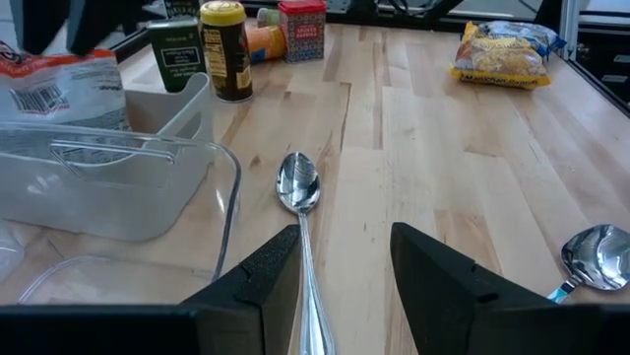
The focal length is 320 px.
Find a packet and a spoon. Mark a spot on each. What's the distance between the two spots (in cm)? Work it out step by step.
Packet: pixel (499, 62), depth ≈ 43.9 cm
Spoon: pixel (596, 251), depth ≈ 22.8 cm
Offset in the image plane ≈ 22.1 cm
Depth offset = 43.9 − 22.8 = 21.1 cm
Distance = √(offset in the image plane² + depth offset²) = √(22.1² + 21.1²) = 30.6 cm
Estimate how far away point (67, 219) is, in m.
0.240
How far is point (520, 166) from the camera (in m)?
0.327
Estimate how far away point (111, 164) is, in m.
0.187
